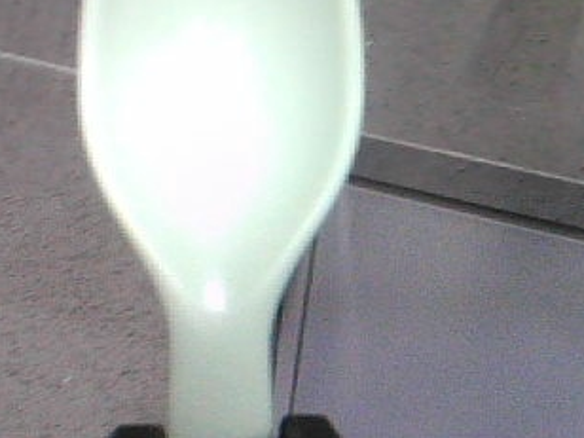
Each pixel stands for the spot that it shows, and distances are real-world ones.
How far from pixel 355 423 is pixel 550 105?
38.0 cm

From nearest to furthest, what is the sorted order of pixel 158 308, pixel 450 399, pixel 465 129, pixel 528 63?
pixel 158 308 → pixel 465 129 → pixel 528 63 → pixel 450 399

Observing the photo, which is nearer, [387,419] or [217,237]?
[217,237]

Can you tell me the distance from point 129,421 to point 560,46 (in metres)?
0.440

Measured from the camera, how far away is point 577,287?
27.66 inches

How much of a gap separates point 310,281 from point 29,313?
268 millimetres

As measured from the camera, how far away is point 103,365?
539 millimetres

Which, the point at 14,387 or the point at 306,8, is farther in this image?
the point at 14,387

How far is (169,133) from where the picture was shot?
5.64 inches

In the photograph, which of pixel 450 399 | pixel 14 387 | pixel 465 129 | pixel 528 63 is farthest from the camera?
pixel 450 399

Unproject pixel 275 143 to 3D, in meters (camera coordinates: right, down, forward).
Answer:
(-0.003, -0.011, 0.143)

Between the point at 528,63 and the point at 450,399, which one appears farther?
the point at 450,399

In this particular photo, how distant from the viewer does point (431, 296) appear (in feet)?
2.474

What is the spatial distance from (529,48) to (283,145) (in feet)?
2.070

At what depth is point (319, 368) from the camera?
2.857 feet

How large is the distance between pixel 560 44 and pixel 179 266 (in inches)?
26.02

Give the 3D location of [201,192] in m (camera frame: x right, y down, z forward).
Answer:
(-0.013, -0.004, 0.138)

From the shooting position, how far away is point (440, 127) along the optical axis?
0.670m

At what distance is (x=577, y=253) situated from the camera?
0.677 m

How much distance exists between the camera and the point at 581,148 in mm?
672

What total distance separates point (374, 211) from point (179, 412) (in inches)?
23.12

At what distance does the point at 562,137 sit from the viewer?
0.679 meters

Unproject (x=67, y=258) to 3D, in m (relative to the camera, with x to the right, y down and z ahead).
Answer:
(-0.144, 0.026, 0.593)
